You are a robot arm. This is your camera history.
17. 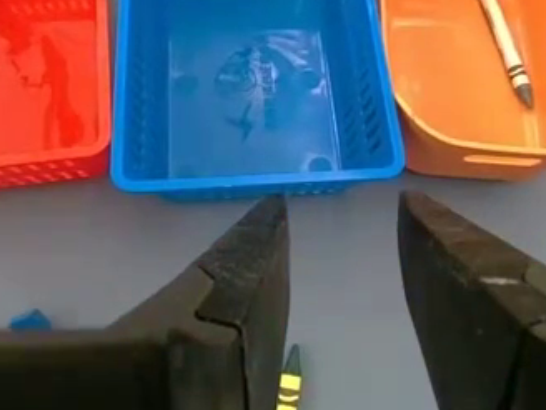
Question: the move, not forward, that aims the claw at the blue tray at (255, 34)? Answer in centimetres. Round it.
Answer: left: 3 cm, up: 0 cm

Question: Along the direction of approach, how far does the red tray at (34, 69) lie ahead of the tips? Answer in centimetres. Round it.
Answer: 17 cm

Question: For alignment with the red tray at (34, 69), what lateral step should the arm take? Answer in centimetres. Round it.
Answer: left: 14 cm

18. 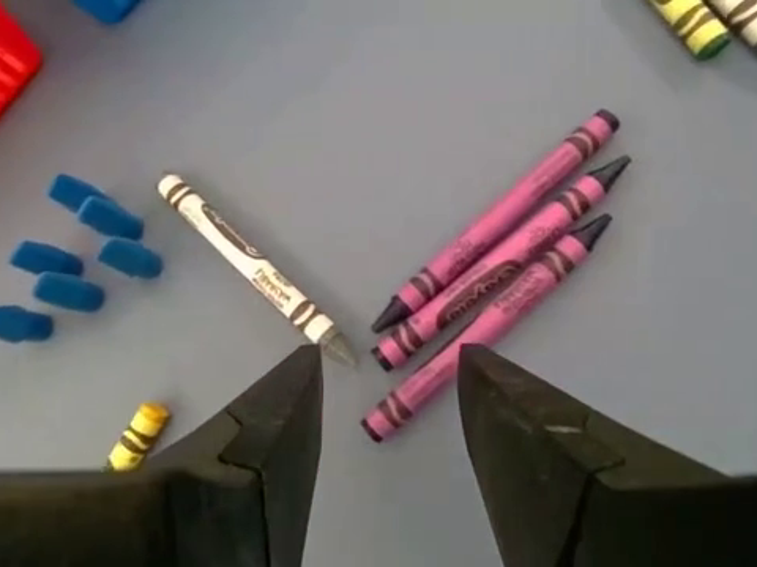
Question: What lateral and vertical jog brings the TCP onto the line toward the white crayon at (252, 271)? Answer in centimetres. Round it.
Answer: left: 4 cm, up: 0 cm

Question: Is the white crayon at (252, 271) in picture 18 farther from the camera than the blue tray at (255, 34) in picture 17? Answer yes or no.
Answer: no

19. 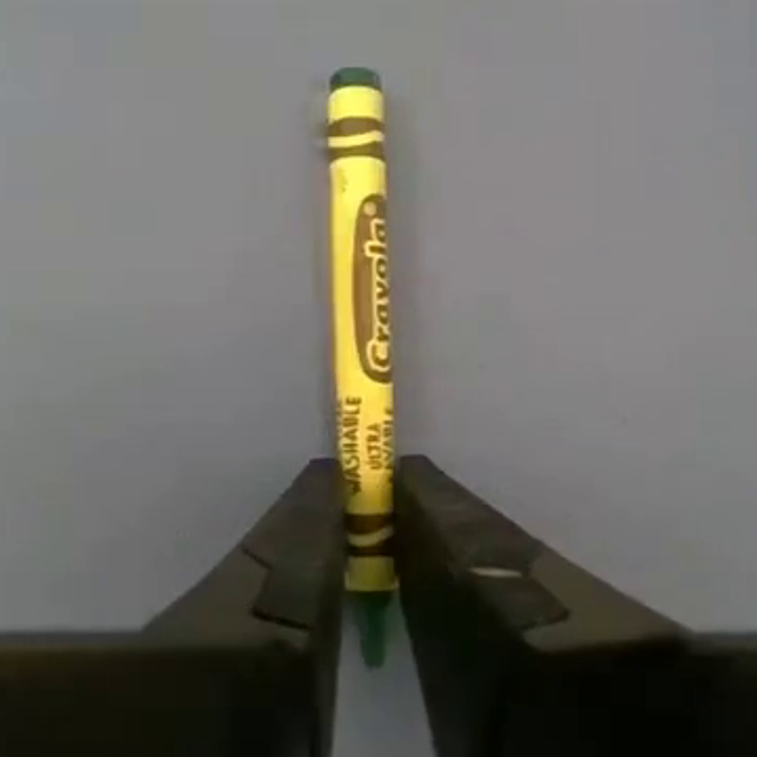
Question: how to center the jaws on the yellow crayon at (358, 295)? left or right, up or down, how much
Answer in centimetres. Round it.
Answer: left: 0 cm, up: 3 cm

